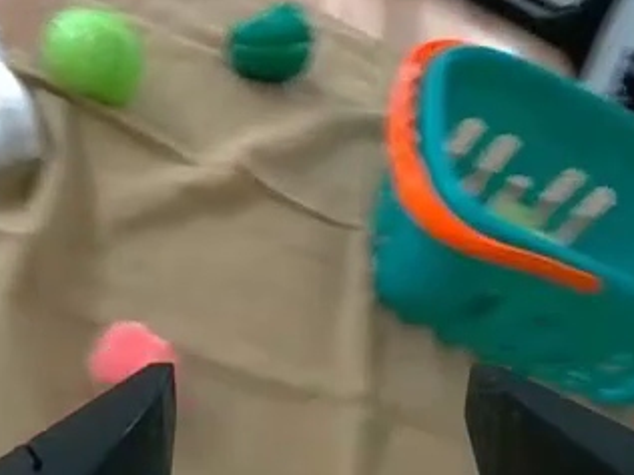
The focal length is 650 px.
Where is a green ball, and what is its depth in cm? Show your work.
Location: (91, 51)
Opposite edges: (42, 35), (141, 68)
Apparent size = √((141 - 42)² + (68 - 35)²) = 104 px
Real size ≈ 5.1 cm
Distance = focal length · real size / apparent size = 650 · 5.1 / 104 = 31.9 cm
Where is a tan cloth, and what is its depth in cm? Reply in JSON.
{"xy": [183, 221], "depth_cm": 32.8}
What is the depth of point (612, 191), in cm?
42.3
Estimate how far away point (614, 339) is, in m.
0.312
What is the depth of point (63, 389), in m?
0.247
